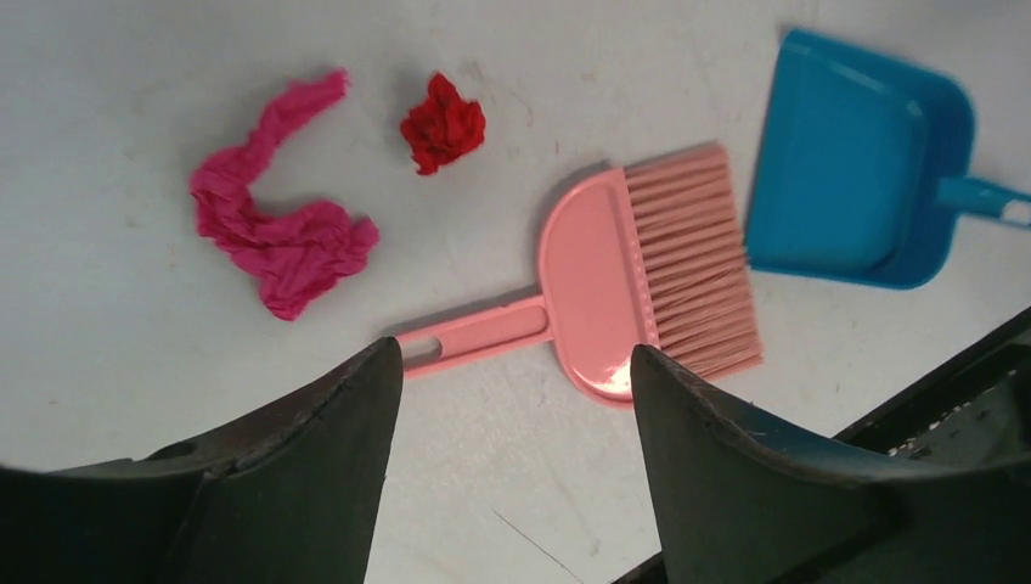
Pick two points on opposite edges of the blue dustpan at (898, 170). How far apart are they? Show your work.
True size ~ 11.7 cm
Edges: (877, 285), (918, 67)
Apparent size = sqrt((918 - 877)**2 + (285 - 67)**2) = 222 px
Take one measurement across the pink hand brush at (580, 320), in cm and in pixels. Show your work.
True size ~ 9.7 cm
Edges: (553, 212), (600, 400)
Apparent size = sqrt((600 - 553)**2 + (400 - 212)**2) = 194 px
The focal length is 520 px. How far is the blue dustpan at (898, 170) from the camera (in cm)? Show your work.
Distance from the camera = focal length * true size / apparent size = 520 * 11.7 / 222 = 27.4 cm
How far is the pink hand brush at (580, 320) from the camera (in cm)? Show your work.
Distance from the camera = focal length * true size / apparent size = 520 * 9.7 / 194 = 26.0 cm
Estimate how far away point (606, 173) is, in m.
0.248
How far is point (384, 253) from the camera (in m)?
0.236
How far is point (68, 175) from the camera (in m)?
0.204
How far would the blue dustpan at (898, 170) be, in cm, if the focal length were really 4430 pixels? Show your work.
Distance from the camera = focal length * true size / apparent size = 4430 * 11.7 / 222 = 233.5 cm
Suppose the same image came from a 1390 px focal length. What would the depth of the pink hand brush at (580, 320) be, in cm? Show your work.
Distance from the camera = focal length * true size / apparent size = 1390 * 9.7 / 194 = 69.5 cm
